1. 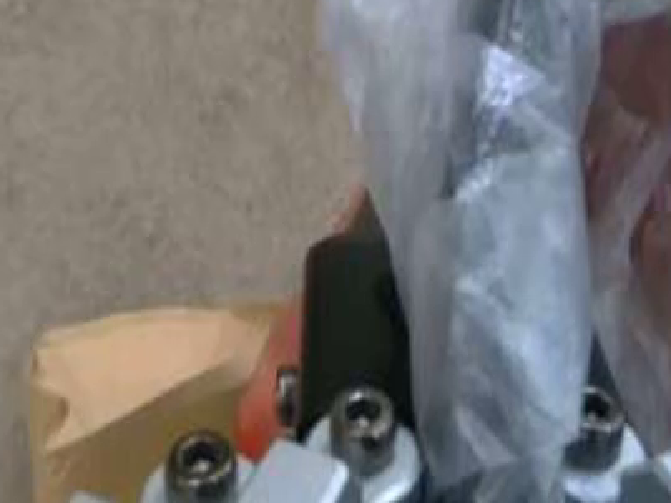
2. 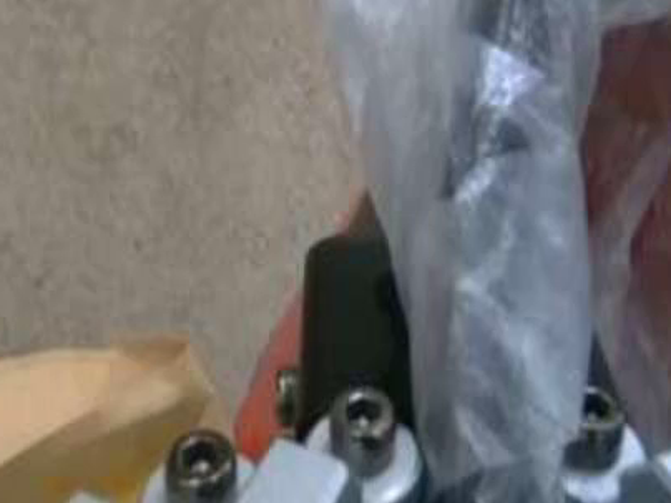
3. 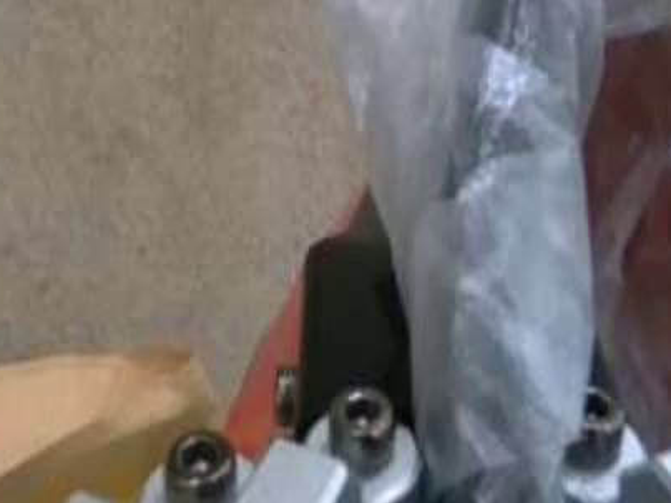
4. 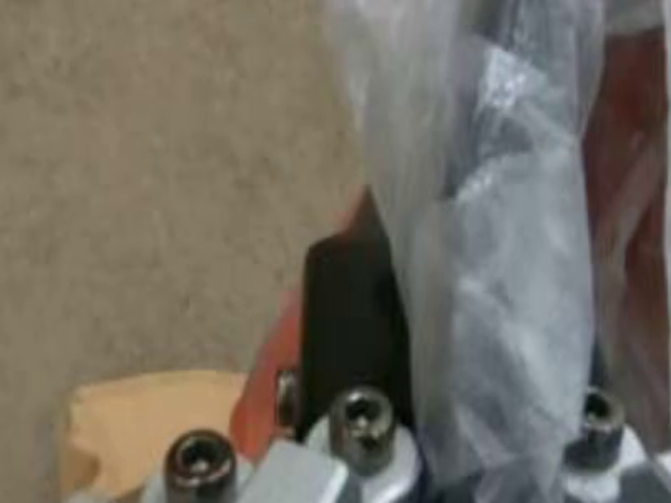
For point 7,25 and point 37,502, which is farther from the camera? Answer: Point 7,25.
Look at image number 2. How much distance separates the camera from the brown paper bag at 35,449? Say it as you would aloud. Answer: Fifteen inches.
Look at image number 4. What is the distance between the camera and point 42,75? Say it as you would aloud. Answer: Twenty inches.
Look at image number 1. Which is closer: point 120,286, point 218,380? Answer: Point 218,380.
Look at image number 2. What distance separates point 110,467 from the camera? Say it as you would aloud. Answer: Fifteen inches.
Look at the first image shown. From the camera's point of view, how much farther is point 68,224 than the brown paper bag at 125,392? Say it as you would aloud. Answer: Four inches.
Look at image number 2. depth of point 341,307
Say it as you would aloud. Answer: Four inches.
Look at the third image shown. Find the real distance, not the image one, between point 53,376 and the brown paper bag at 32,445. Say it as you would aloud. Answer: Two inches.
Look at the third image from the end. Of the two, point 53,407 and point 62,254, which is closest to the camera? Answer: Point 53,407.
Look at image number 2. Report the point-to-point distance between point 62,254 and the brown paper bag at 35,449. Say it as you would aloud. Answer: Five inches.
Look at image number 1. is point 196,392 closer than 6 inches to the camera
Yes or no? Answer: No.
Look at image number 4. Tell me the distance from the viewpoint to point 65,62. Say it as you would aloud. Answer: Twenty inches.
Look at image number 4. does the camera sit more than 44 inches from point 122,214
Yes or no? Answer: No.
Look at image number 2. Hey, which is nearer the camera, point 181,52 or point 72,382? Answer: Point 72,382.
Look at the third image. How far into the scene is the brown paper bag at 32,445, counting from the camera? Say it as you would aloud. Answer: Fifteen inches.
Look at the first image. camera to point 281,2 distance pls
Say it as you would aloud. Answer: Twenty-one inches.
